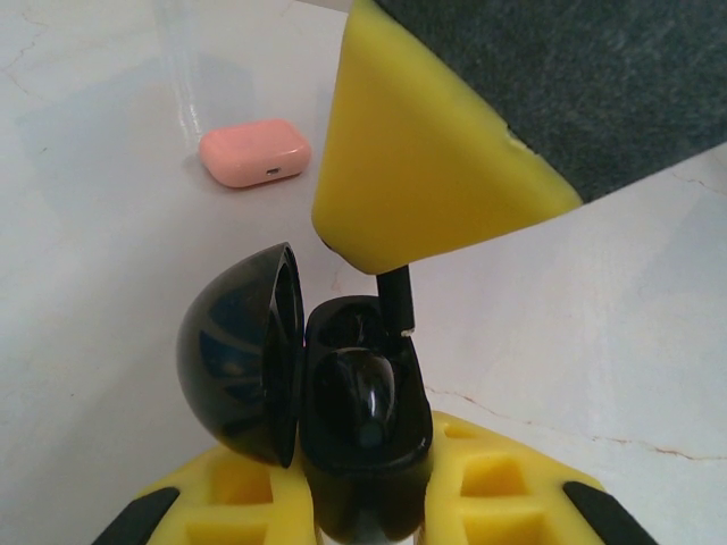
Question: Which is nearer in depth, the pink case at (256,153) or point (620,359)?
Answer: point (620,359)

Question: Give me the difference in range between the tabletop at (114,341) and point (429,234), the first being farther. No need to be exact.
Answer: 11 cm

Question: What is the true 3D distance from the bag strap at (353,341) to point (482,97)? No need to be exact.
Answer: no bag strap in view

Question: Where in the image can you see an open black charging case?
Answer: (357,397)

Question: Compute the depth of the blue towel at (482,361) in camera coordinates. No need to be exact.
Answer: can't see any blue towel

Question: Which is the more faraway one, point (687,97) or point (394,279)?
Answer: point (394,279)

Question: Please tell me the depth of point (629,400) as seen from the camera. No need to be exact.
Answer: 18 cm

